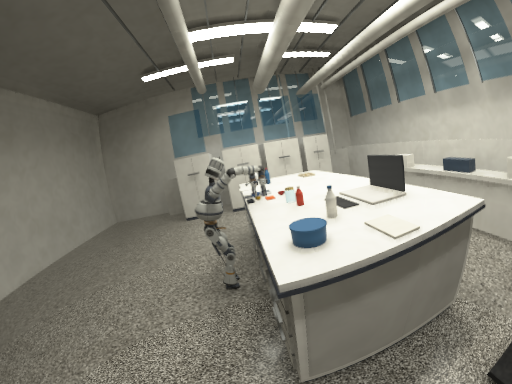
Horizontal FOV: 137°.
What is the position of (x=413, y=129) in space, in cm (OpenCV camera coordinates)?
(404.8, -160.6, 432.3)

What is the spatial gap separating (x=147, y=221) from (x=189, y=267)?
4.315 meters

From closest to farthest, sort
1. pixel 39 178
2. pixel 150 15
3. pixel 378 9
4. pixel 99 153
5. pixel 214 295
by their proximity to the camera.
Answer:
1. pixel 214 295
2. pixel 150 15
3. pixel 378 9
4. pixel 39 178
5. pixel 99 153

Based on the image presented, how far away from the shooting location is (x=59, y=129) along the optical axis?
13.590 ft

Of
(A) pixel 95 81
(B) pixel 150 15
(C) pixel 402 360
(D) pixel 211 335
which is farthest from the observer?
(A) pixel 95 81

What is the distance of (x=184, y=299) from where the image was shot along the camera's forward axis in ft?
6.768

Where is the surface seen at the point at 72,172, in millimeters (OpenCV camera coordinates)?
(-5458, -580, 4732)

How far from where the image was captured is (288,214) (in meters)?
1.515

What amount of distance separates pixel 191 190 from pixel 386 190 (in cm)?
481.9

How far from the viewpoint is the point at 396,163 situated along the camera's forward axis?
138.3 centimetres

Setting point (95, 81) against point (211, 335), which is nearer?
point (211, 335)

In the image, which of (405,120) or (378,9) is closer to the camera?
(378,9)

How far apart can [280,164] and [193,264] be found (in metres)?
3.619

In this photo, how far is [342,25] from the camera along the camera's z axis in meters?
3.713

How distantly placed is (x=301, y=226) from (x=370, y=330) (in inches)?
28.67

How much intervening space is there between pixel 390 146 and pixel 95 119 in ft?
31.934

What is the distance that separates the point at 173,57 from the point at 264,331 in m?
5.638

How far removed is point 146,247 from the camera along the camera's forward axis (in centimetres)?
389.0

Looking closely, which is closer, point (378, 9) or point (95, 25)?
point (95, 25)

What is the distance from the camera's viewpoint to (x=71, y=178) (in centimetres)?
466.1

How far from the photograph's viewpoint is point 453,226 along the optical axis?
2.573ft

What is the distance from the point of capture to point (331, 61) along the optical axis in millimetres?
3843

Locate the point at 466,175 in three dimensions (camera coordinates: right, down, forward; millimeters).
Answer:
(2806, -220, 1874)
